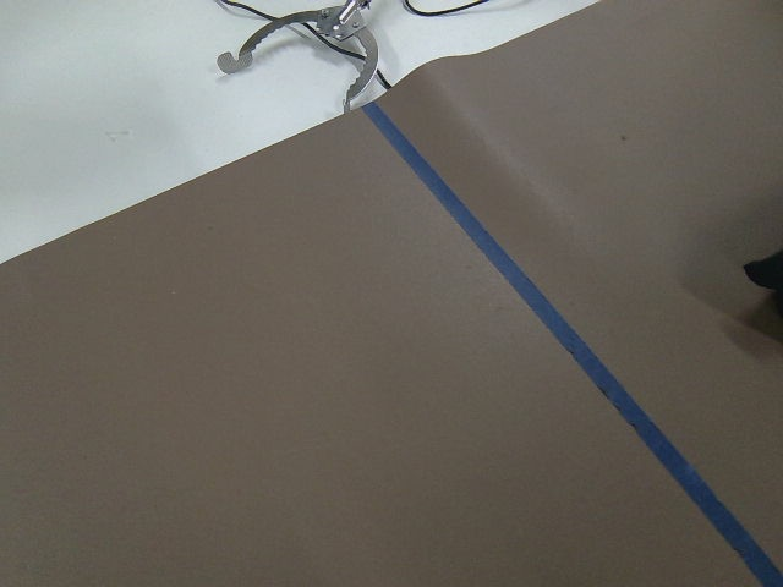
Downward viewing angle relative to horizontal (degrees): 60 degrees
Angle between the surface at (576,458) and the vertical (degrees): 89 degrees
